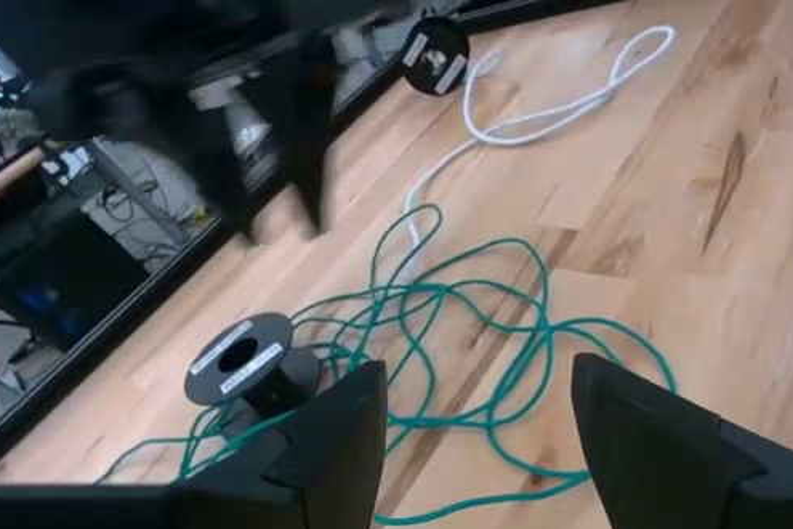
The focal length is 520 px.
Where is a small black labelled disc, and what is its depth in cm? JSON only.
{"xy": [434, 61], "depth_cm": 51.3}
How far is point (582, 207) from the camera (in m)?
0.313
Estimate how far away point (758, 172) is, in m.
0.269
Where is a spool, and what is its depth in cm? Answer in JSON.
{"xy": [250, 367], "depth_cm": 27.5}
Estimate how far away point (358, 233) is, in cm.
41.3
